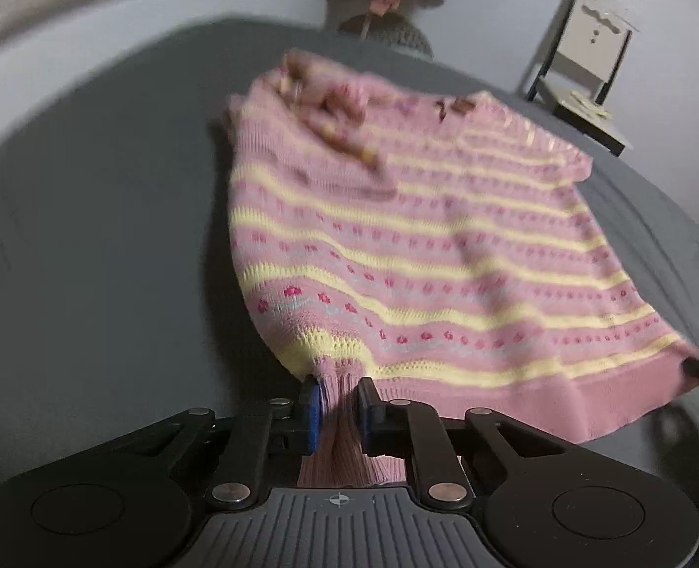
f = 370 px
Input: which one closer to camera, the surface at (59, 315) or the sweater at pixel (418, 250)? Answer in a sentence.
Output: The surface at (59, 315) and the sweater at pixel (418, 250) differ in depth, and the closer of them is the surface at (59, 315).
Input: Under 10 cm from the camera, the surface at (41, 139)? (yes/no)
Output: No
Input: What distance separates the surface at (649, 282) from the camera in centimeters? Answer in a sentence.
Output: The distance between the lens and the surface at (649, 282) is 39.4 cm.
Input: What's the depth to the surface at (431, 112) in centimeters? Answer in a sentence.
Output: Looking through the camera, the surface at (431, 112) is about 43.8 cm away.
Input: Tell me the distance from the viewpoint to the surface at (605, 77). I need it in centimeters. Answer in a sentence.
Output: By my estimate, the surface at (605, 77) is 133.6 cm from the camera.
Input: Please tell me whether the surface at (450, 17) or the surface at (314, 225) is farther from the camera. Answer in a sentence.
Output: Of the surface at (450, 17) and the surface at (314, 225), the one sitting further away is the surface at (450, 17).
